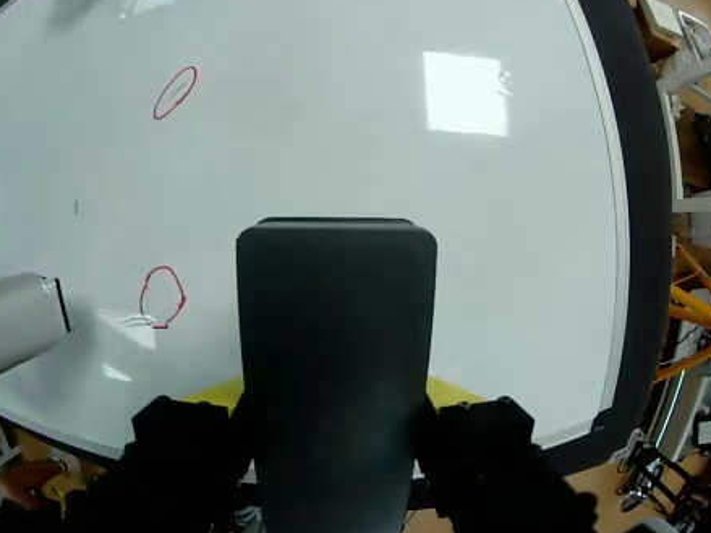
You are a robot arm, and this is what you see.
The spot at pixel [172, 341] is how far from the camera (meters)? About 0.22 meters.
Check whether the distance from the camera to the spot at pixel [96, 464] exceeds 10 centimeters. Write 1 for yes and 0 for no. 1
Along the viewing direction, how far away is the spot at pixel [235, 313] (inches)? It's roughly 9 inches from the lens.
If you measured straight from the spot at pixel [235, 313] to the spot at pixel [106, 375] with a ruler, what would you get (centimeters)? My estimate is 15 centimeters.
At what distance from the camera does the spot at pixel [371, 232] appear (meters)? 0.08 meters.
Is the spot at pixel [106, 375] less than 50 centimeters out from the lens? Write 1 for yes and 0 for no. 1
